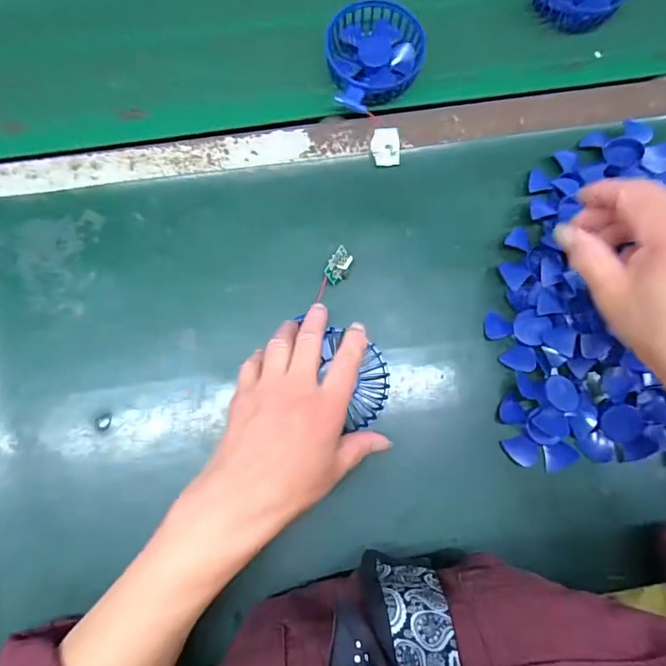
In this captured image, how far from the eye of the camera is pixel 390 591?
0.877 ft

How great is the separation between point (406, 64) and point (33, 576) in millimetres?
540

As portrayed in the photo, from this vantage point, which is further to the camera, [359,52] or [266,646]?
[359,52]

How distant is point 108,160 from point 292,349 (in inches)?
10.08

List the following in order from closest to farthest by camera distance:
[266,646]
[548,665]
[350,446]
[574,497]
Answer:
[548,665] < [266,646] < [350,446] < [574,497]

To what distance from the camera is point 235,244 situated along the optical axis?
0.41 m

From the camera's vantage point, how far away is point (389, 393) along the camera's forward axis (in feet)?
1.28

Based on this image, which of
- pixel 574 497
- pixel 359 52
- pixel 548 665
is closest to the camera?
pixel 548 665

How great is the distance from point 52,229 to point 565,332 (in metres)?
0.44

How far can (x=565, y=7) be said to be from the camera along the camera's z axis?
440mm

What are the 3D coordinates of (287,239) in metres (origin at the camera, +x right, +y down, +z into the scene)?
(-0.040, -0.082, 0.405)

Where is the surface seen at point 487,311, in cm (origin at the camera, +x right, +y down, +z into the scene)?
(13.5, -1.8, 40.7)

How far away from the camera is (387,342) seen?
0.41m

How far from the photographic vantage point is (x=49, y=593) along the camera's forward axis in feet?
1.19

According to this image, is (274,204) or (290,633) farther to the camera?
(274,204)

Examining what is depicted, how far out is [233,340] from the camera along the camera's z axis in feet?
1.30

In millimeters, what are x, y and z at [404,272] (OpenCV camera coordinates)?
(63, -54, 413)

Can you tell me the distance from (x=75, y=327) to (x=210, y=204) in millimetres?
154

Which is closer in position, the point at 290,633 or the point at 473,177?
the point at 290,633

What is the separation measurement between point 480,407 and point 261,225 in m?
0.24

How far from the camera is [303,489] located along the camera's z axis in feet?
0.95

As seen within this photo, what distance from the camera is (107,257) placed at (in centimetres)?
40.5

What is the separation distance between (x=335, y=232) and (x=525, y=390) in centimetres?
20.8
